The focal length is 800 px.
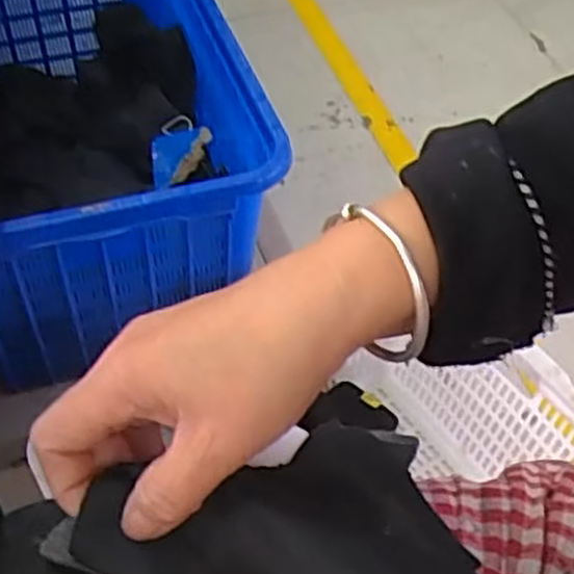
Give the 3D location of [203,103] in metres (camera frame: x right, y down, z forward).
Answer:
(-0.143, -0.312, 1.374)

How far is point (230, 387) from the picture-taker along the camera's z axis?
27.7 cm

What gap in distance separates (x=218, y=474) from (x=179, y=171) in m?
1.065

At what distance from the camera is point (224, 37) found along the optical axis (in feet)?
3.913

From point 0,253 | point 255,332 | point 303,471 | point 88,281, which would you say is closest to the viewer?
point 255,332

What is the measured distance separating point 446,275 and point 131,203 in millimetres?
686

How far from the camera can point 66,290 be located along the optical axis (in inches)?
40.84

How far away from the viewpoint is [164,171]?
1.330m

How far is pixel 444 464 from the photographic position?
0.736 meters

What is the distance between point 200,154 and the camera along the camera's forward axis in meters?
1.306

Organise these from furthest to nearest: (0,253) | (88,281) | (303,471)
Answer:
(88,281)
(0,253)
(303,471)

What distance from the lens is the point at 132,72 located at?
4.674 feet

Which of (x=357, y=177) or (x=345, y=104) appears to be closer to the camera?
(x=357, y=177)

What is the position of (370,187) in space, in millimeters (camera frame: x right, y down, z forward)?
(158, -188, 1538)

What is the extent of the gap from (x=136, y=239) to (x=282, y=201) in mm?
467

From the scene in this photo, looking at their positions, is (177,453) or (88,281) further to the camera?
(88,281)

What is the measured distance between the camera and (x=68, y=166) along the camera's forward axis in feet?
4.572

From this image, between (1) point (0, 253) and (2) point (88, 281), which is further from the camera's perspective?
(2) point (88, 281)

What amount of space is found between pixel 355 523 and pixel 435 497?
0.087m

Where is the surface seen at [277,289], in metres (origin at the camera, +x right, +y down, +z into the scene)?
(-0.004, 0.001, 0.282)

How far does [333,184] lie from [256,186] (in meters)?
0.566

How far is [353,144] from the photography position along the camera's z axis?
1.644 m

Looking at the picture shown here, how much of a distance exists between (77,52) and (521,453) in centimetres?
121.9
